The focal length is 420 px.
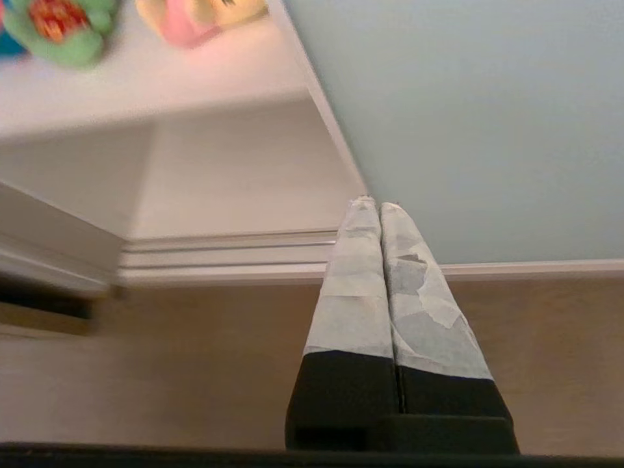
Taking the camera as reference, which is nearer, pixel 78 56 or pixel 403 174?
pixel 403 174

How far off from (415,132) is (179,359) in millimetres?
834

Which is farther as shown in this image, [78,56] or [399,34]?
[78,56]

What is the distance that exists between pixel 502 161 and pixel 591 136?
0.282ft

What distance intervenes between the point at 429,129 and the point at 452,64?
83mm

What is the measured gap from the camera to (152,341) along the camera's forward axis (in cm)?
104.4

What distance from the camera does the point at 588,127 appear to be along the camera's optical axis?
0.379 m

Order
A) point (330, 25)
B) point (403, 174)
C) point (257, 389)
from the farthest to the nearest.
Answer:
point (257, 389), point (403, 174), point (330, 25)

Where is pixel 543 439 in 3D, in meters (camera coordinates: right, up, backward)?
(0.428, -0.381, -0.740)

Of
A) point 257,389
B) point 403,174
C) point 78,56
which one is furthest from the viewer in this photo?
point 257,389

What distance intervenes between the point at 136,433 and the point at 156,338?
0.703ft

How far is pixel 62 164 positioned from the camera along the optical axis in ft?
2.933

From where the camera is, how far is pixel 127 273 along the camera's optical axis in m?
1.050

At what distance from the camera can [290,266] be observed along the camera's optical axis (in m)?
0.924

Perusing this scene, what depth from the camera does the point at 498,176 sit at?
47.0cm

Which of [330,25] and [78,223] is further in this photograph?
[78,223]

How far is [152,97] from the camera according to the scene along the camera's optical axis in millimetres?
554

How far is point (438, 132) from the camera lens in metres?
0.398

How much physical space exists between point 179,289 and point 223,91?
672 millimetres

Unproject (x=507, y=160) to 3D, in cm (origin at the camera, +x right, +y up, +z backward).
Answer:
(21.2, 7.9, -44.0)

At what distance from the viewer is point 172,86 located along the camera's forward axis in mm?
550

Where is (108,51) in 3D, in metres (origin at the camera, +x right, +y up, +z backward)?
(-0.289, 0.261, -0.612)

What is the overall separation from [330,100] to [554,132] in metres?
0.222
